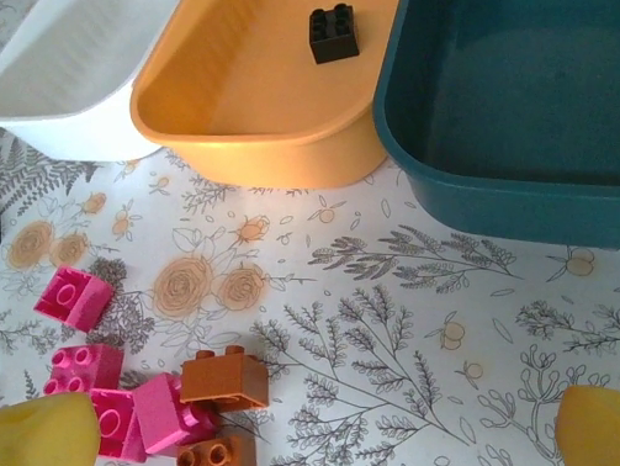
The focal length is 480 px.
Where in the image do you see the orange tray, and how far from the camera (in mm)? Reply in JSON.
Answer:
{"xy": [258, 77], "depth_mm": 361}

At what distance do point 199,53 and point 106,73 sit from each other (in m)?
0.146

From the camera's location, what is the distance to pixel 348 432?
221mm

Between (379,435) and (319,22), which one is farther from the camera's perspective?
(319,22)

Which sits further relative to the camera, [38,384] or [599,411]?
[38,384]

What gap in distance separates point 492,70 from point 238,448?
0.831ft

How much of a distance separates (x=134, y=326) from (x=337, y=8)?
0.823ft

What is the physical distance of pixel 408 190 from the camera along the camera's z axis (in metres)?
0.274

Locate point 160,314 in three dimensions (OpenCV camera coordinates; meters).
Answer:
(-0.089, 0.049, 0.289)

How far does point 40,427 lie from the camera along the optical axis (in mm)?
78

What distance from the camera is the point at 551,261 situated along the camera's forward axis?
0.228 metres

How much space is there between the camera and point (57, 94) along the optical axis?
422 millimetres

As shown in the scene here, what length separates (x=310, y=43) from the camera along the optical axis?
33.4 centimetres

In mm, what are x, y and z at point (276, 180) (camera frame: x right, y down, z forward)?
(-19, -31, 284)

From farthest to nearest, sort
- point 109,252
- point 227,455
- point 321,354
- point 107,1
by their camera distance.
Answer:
1. point 107,1
2. point 109,252
3. point 321,354
4. point 227,455

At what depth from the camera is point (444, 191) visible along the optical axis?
19.7cm

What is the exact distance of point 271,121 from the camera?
1.093 feet

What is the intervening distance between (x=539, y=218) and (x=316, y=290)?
0.390 ft
